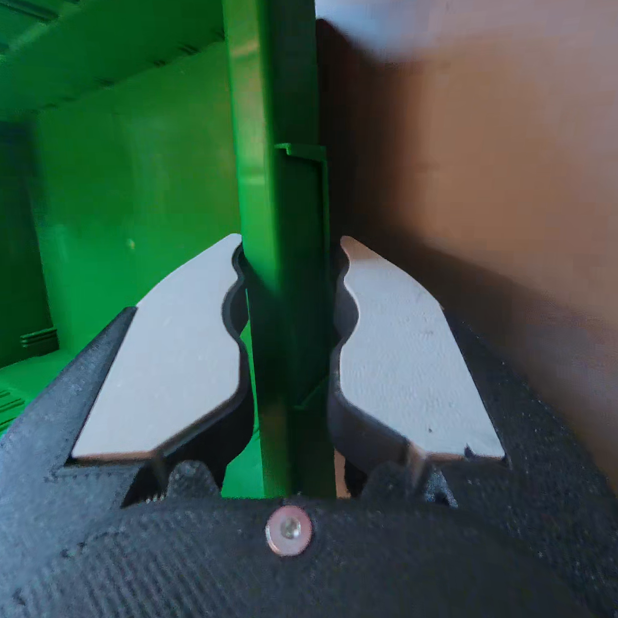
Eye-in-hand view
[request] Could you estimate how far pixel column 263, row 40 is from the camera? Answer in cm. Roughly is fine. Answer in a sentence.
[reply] Relative to the camera, pixel column 263, row 40 sits at a depth of 9 cm.
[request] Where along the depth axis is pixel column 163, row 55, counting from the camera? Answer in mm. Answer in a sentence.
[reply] Relative to the camera, pixel column 163, row 55 sits at a depth of 163 mm.
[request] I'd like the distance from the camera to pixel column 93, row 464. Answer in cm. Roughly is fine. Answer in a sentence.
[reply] From the viewpoint of this photo, pixel column 93, row 464 is 6 cm away.
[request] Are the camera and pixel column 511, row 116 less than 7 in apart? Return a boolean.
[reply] true
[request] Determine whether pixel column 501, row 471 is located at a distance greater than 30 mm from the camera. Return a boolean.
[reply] true
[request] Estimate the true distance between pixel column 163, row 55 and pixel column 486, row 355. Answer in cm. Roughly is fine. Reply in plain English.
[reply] Straight-line distance, pixel column 163, row 55 to pixel column 486, row 355: 18 cm.
